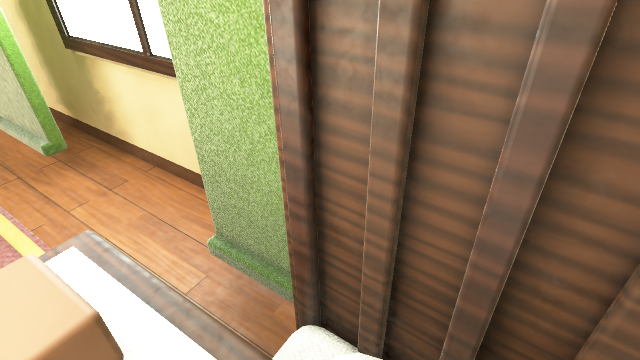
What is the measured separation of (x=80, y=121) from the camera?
274.1cm

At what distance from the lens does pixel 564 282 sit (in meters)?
0.47

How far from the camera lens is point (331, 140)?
577 mm

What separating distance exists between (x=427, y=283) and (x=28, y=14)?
3.02 meters

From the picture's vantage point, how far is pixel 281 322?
139.6 cm

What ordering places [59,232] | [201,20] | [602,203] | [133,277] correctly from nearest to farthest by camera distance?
[602,203]
[133,277]
[201,20]
[59,232]

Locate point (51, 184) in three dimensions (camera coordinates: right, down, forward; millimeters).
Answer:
(-1649, 28, 2221)

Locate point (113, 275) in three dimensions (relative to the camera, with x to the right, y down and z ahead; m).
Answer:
(-0.422, 0.195, 0.740)

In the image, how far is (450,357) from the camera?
0.60 meters

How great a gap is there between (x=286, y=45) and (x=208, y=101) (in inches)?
24.64

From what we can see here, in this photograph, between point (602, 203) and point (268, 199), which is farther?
point (268, 199)

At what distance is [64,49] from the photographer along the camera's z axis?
7.610 ft

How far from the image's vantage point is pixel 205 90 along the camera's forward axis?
1.03 m

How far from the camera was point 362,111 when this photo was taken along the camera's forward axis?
0.52m

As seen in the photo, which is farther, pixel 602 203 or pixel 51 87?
pixel 51 87

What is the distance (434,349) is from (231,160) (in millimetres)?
762

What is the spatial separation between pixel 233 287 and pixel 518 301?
1243mm

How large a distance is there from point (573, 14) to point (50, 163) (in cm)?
293.6

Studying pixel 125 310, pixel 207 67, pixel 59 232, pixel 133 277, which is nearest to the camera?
pixel 125 310

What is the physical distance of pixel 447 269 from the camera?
568 millimetres

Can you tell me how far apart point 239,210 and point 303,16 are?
2.873 feet

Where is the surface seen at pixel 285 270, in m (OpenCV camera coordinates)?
(-0.120, 0.315, 1.261)

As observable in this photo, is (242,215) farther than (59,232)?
No
